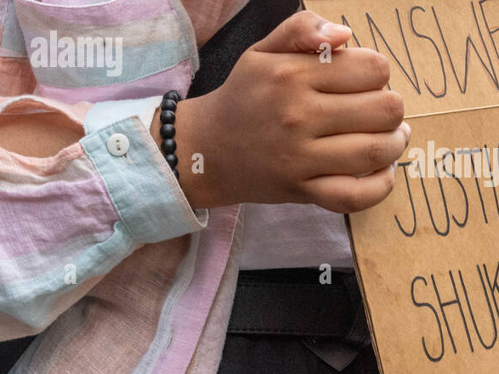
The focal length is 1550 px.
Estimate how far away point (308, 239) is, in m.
1.149
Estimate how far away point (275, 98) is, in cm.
103.6
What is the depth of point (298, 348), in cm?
114.7
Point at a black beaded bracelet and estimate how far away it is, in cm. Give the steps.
Pixel: (169, 128)
Edges: (169, 91), (176, 178)
Size in pixels = √((176 − 169)² + (178 − 91)²) = 87 px
Physical size ≈ 6.0 cm
Depth = focal length × physical size ÷ size in pixels = 1550 × 6.0 ÷ 87 = 106.9 cm
